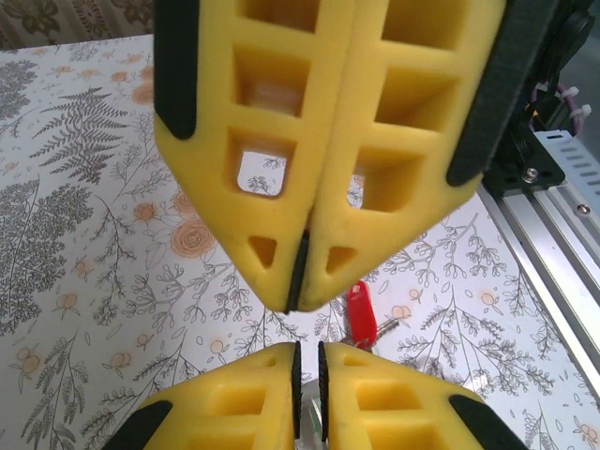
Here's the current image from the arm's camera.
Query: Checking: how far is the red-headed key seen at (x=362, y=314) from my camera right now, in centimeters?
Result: About 25.5 cm from the camera.
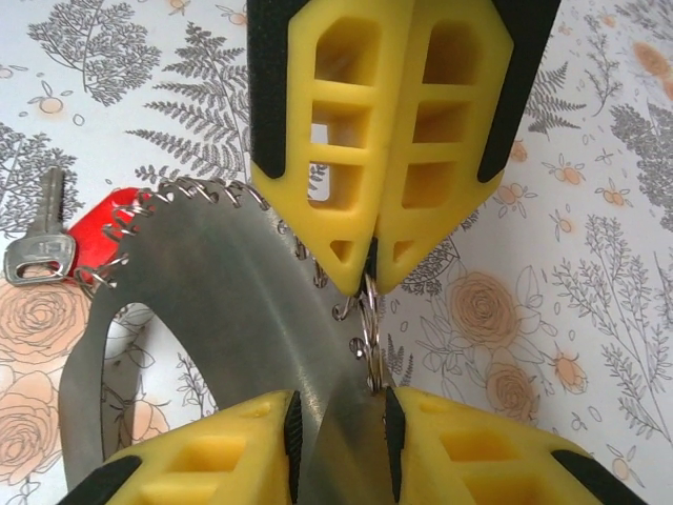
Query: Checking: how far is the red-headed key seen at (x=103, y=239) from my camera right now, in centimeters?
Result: About 16.2 cm from the camera.
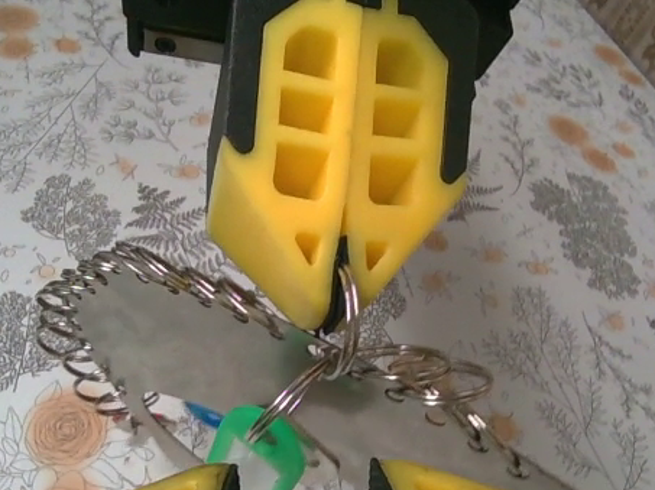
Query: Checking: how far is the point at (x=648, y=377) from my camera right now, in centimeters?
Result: About 37.7 cm from the camera.
